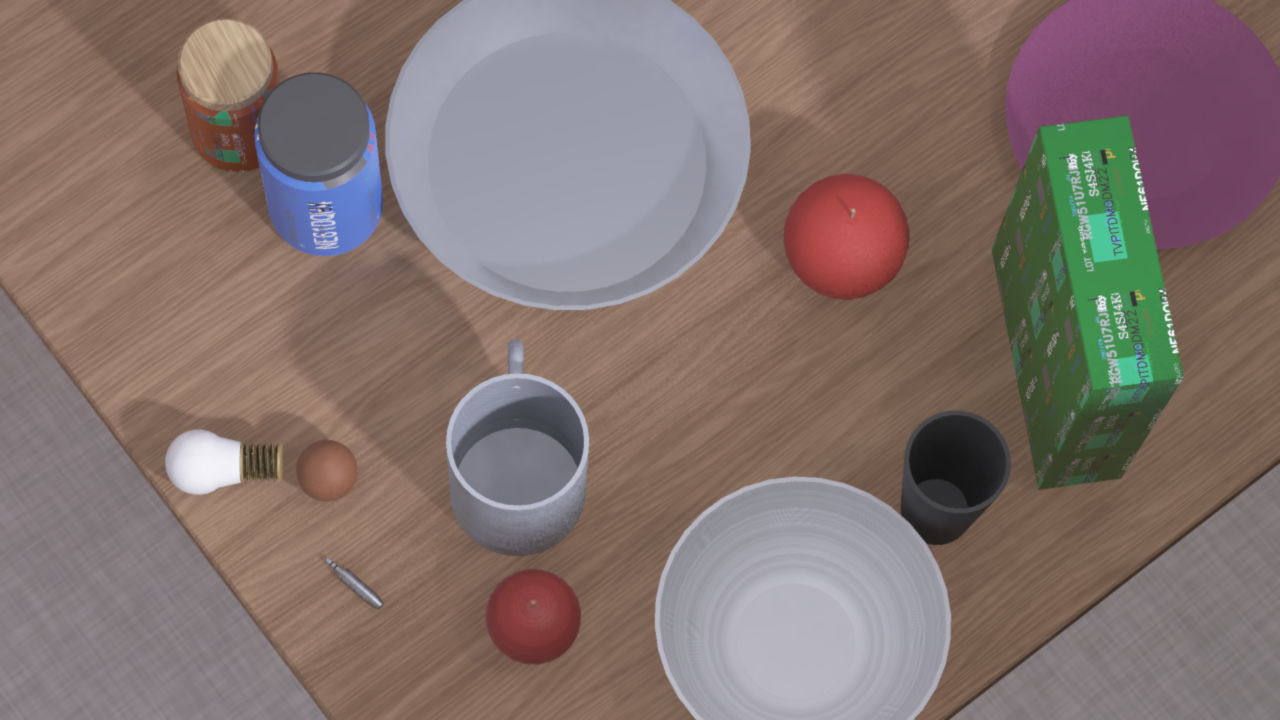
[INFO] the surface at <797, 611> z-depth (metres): 2.13
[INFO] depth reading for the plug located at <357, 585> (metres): 2.12
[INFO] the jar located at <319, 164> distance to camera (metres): 2.06
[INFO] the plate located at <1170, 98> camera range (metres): 2.25
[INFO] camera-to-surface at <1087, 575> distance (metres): 2.15
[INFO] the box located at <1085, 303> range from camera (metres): 1.97
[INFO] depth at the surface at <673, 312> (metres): 2.19
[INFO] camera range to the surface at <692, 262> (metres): 2.16
